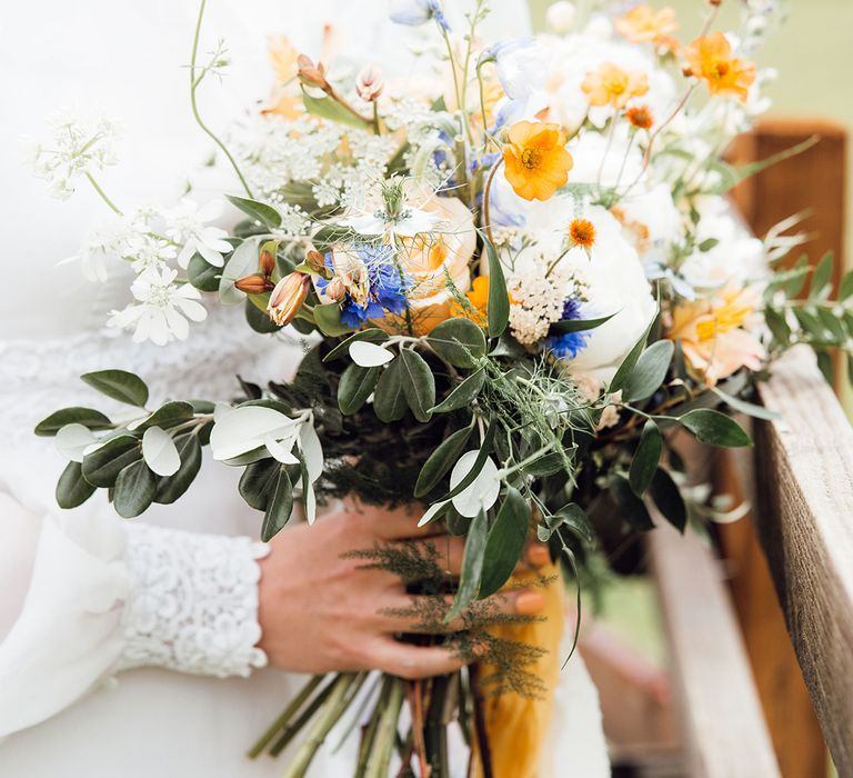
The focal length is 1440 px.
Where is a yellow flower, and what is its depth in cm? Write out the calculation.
Position in the image: (718, 335)
Endpoints: (712, 385), (725, 289)
Size in the image = sqrt((725 - 712)**2 + (385 - 289)**2) = 97 px
True size ~ 5.6 cm
Depth = focal length * true size / size in the image = 1440 * 5.6 / 97 = 83.1 cm
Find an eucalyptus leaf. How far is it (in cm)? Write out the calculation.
Position in the image: (504, 542)
Endpoints: (483, 598), (520, 492)
Size in the image = sqrt((520 - 483)**2 + (598 - 492)**2) = 112 px
True size ~ 5.3 cm
Depth = focal length * true size / size in the image = 1440 * 5.3 / 112 = 68.1 cm
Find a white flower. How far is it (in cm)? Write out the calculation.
Position in the image: (160, 308)
Endpoints: (109, 322), (200, 296)
Size in the image = sqrt((200 - 109)**2 + (322 - 296)**2) = 95 px
True size ~ 4.7 cm
Depth = focal length * true size / size in the image = 1440 * 4.7 / 95 = 71.2 cm
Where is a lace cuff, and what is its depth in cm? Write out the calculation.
Position in the image: (192, 602)
Endpoints: (154, 527), (228, 675)
Size in the image = sqrt((228 - 154)**2 + (675 - 527)**2) = 165 px
True size ~ 10.4 cm
Depth = focal length * true size / size in the image = 1440 * 10.4 / 165 = 90.8 cm
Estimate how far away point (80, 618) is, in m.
0.867
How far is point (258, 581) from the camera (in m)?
0.912
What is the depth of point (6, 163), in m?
0.864
